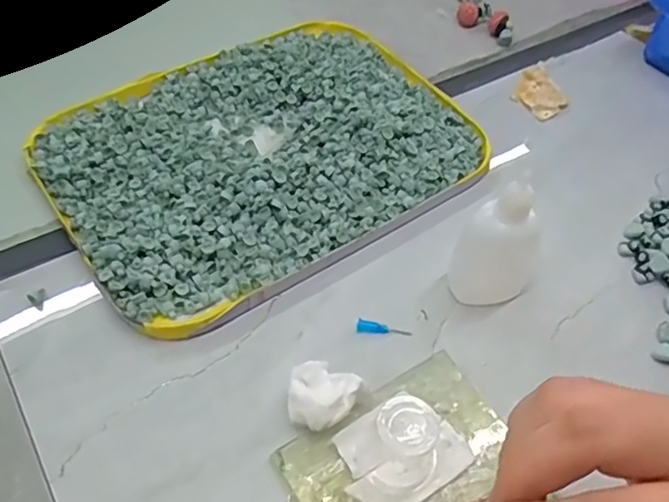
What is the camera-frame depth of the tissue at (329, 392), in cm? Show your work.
Edges: (288, 387), (361, 387)
Physical span parallel to the image plane: about 3.6 cm
Apparent span = 361 - 288 = 73 px
Focal length: about 610 px
Depth = focal length * physical span / apparent span = 610 * 3.6 / 73 = 30.1 cm
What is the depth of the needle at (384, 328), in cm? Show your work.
Edges: (356, 330), (412, 333)
Physical span parallel to the image plane: about 3.1 cm
Apparent span = sqrt((412 - 356)^2 + (333 - 330)^2) = 56 px
Depth = focal length * physical span / apparent span = 610 * 3.1 / 56 = 33.8 cm
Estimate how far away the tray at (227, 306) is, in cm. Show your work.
Edges: (88, 269), (437, 85)
Physical span parallel to the image plane: about 26.6 cm
Apparent span = sqrt((437 - 88)^2 + (269 - 85)^2) = 395 px
Depth = focal length * physical span / apparent span = 610 * 26.6 / 395 = 41.1 cm
